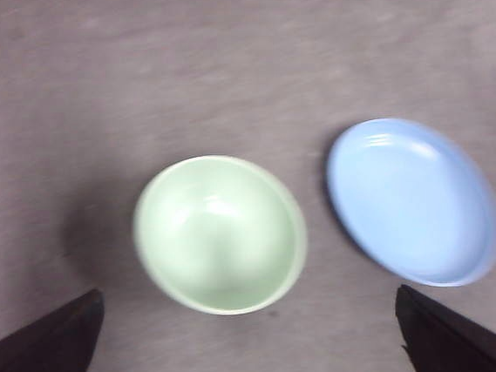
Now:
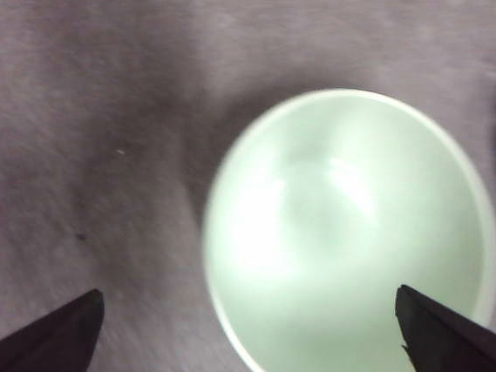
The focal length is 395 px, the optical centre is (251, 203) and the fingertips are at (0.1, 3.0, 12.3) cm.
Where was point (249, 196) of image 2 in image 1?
[165, 216]
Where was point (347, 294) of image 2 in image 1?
[231, 269]
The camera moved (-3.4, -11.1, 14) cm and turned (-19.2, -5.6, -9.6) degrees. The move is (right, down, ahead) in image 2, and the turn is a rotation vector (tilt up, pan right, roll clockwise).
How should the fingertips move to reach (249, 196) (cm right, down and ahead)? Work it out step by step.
Same point in image 1: (165, 216)
Lens distortion: small
With the camera's turn undone = (165, 216) rotated by (19.2, 5.6, 9.6) degrees = (212, 69)
Disparity in y = 69 − 196 = -127 px
Pixels from centre = 69 − 203 = -134 px
Depth = (focal length × move down − pixels from centre × move ahead) / disparity = (395 × (-11.1) − (-134) × 14) / (-127) = (-4384.5 − (-1876)) / (-127) = -2508.5 / (-127) = 19.8 cm
Right of the camera = (x − centre x) × depth / focal length = (249 − 251) × 19.8 / 395 = -0.1 cm
Down from the camera = (y − centre y) × depth / focal length = (196 − 203) × 19.8 / 395 = -0.4 cm
Offset = (right, down, depth) − fingertips = (-0.1, -0.4, 19.8) − (0.1, 3.0, 12.3) = (-0.2, -3.4, 7.5) cm
Would closing now pinch that exact spot? no
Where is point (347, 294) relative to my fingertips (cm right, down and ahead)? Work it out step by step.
Same point in image 1: (231, 269)
Lens distortion: small
With the camera's turn undone = (231, 269) rotated by (19.2, 5.6, 9.6) degrees = (270, 135)
Disparity in y = 135 − 294 = -159 px
Pixels from centre = 135 − 203 = -68 px
Depth = (focal length × move down − pixels from centre × move ahead) / disparity = (395 × (-11.1) − (-68) × 14) / (-159) = (-4384.5 − (-952)) / (-159) = -3432.5 / (-159) = 21.6 cm
Right of the camera = (x − centre x) × depth / focal length = (347 − 251) × 21.6 / 395 = 5.2 cm
Down from the camera = (y − centre y) × depth / focal length = (294 − 203) × 21.6 / 395 = 5.0 cm
Offset = (right, down, depth) − fingertips = (5.2, 5.0, 21.6) − (0.1, 3.0, 12.3) = (5.1, 2.0, 9.3) cm
Would closing now pinch that exact spot? no
